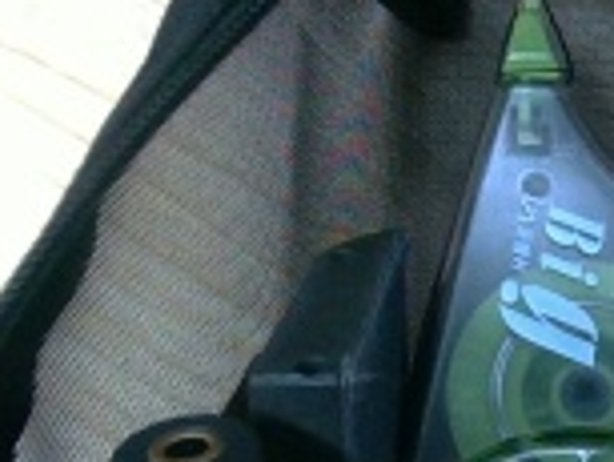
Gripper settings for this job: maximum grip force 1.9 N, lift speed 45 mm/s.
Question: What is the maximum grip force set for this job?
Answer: The maximum grip force is set to 1.9 N.

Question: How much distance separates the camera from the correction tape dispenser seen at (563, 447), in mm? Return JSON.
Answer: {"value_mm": 77}

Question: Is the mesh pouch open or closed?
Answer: Open

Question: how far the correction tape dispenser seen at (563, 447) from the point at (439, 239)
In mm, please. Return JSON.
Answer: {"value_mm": 76}

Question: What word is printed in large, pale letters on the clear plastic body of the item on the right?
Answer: Big

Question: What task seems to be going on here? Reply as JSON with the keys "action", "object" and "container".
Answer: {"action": "packing or unpacking", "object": "correction tape dispenser", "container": "mesh pouch"}

